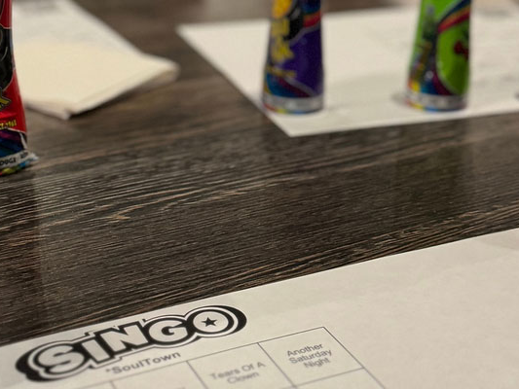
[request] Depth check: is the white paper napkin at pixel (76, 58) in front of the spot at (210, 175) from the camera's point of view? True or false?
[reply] False
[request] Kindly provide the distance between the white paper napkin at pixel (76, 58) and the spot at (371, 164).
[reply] 195 millimetres
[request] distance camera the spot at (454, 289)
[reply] 529 millimetres
